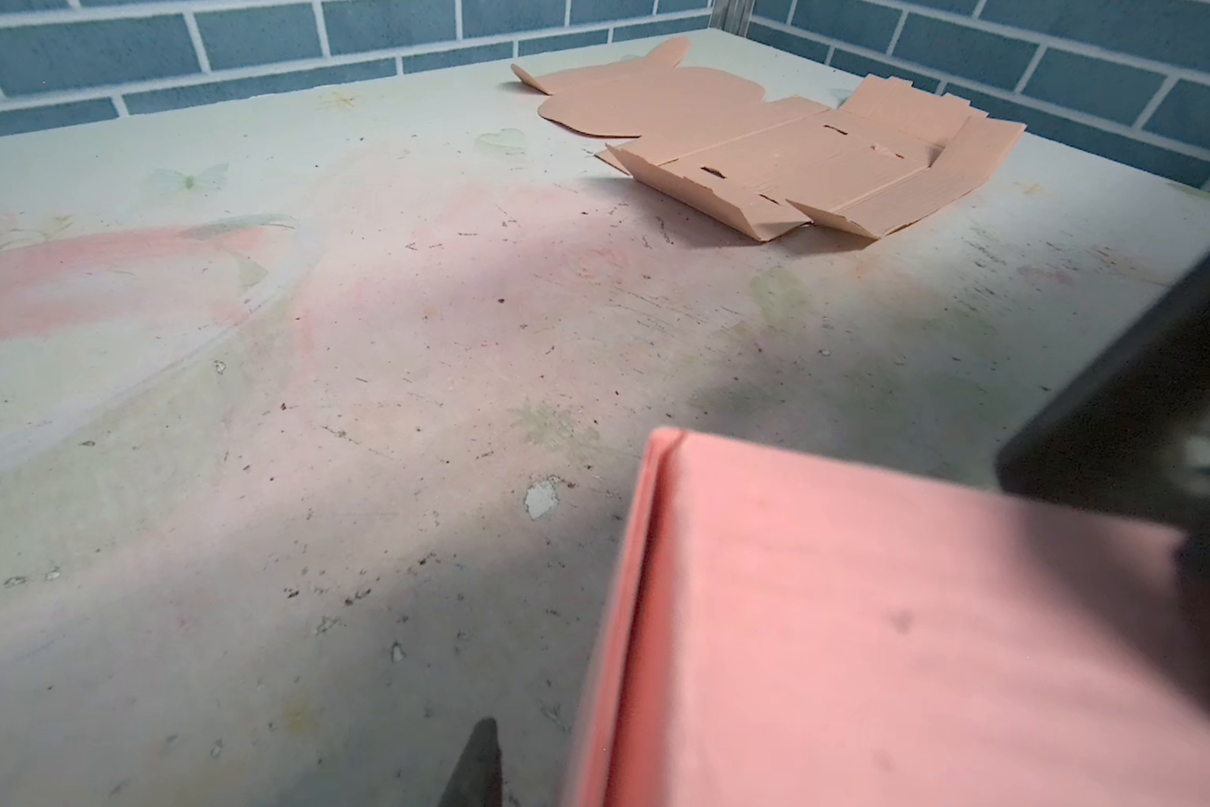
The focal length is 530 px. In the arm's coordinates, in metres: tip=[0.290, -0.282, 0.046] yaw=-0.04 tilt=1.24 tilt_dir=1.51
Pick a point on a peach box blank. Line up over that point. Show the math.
Peach box blank: pixel (896, 666)
Where the gripper would land: (529, 797)
Error right in the image: about 0.028 m
Error up in the image: about -0.010 m, after correcting for the viewing angle (in raw pixels, the point is above the landing spot)
Image right, in the arm's axes = (cos(yaw), sin(yaw)) = (cos(-0.04), sin(-0.04)) = (0.999, -0.040)
Image up, in the arm's axes = (-sin(yaw), cos(yaw)) = (0.040, 0.999)
Move = error right * image right + error up * image up = 0.028 * (0.999, -0.040) + (-0.010) * (0.040, 0.999) = (0.028, -0.011) m
New position = tip + move = (0.290, -0.282) + (0.028, -0.011) = (0.318, -0.293) m
Distance to move = sqrt(0.028^2 + (-0.011)^2) = 0.030 m
Lined up to begin with (within 0.02 m)? 0.030 >= 0.02, so no
